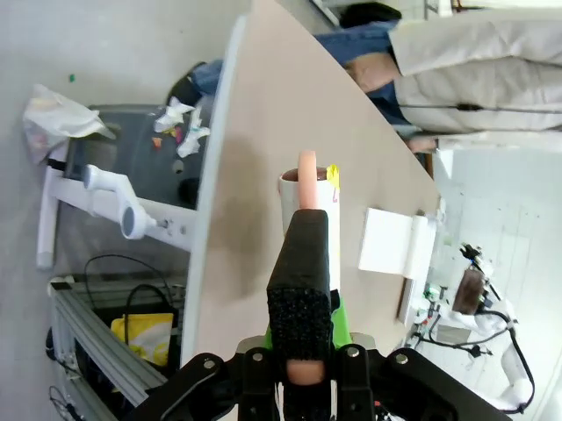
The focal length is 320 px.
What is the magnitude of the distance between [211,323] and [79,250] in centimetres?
87.2

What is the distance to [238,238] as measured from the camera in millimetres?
266

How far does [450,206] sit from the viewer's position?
3.573 metres

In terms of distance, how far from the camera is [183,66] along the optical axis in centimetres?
113.0

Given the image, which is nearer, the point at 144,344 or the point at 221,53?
the point at 144,344

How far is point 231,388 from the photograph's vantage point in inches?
3.65

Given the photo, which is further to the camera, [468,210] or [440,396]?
[468,210]

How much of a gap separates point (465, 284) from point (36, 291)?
4.795 feet

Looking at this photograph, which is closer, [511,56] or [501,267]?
[511,56]

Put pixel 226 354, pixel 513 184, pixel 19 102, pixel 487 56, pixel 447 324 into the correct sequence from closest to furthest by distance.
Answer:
pixel 226 354 → pixel 487 56 → pixel 19 102 → pixel 447 324 → pixel 513 184

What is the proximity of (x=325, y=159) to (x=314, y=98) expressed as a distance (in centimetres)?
7.3

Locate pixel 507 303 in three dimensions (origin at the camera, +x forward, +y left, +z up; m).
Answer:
(1.126, -1.002, -0.392)

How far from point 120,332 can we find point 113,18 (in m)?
1.023

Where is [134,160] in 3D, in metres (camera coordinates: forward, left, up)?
(0.668, 0.333, 0.124)

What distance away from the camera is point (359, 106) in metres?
0.433

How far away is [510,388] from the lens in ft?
2.735

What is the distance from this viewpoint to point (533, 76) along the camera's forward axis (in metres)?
0.495

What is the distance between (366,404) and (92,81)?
1111mm

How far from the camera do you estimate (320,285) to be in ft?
0.309

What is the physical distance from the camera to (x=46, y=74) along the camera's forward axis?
0.708 m

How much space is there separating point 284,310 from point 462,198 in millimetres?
4063

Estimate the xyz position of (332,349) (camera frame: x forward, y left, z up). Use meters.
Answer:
(0.103, -0.018, -0.046)

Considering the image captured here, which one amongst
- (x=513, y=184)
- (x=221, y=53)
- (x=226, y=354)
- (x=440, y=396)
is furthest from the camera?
(x=513, y=184)
